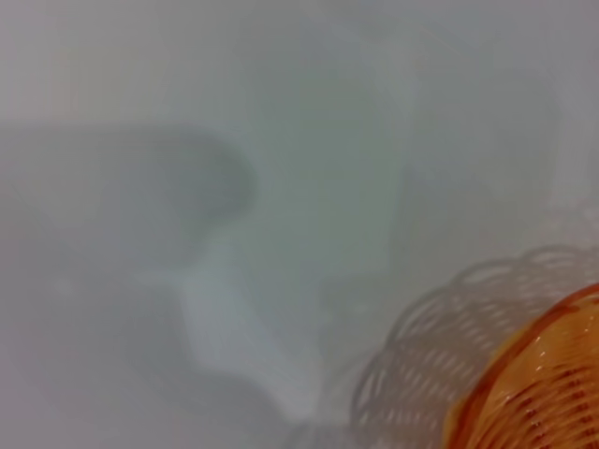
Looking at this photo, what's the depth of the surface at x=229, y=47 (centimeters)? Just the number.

23.6

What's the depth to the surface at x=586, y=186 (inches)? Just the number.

10.5

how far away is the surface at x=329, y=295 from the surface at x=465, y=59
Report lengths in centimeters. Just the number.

12.4

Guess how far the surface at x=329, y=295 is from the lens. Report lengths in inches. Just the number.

9.3

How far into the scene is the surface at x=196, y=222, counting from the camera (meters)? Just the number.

0.226

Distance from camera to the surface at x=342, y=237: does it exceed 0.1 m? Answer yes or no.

Yes

